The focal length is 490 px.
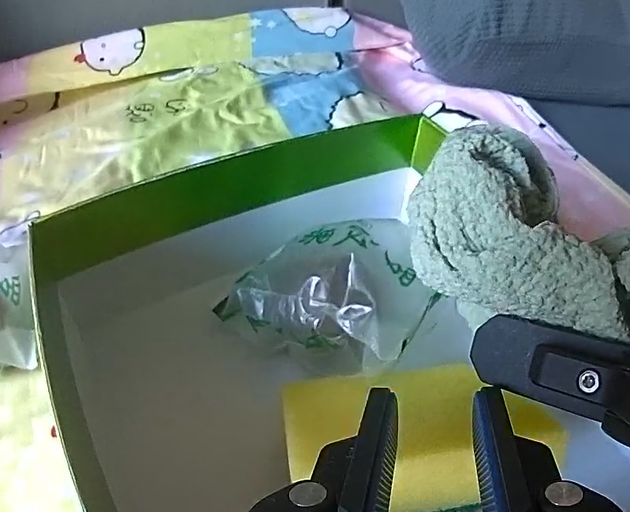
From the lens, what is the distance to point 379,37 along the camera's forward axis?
1.830ft

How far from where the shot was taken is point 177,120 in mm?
385

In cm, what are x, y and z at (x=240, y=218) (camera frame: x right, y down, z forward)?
(-3.7, -1.8, 23.3)

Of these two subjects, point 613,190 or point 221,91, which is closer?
point 613,190

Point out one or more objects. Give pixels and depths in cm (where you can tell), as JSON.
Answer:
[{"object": "yellow sponges", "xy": [434, 432], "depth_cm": 14.5}, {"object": "wrapper", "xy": [336, 302]}, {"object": "green-walled box", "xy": [221, 187], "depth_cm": 21.7}]

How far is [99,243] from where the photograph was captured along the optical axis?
0.655 feet

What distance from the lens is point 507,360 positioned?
0.10 m

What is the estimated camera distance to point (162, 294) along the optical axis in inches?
9.23

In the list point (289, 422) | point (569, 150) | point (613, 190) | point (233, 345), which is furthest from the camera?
point (569, 150)

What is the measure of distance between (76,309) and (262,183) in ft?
0.35

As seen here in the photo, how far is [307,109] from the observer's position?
0.40 meters

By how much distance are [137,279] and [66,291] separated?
3.6 centimetres

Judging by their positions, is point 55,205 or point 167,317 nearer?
point 167,317

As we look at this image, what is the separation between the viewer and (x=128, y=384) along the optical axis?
205 millimetres

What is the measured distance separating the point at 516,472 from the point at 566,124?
0.47 metres

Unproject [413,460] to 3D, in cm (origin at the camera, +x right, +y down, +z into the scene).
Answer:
(2.8, 6.2, 13.6)

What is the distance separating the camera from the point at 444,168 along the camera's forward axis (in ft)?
0.36

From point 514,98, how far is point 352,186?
280 mm
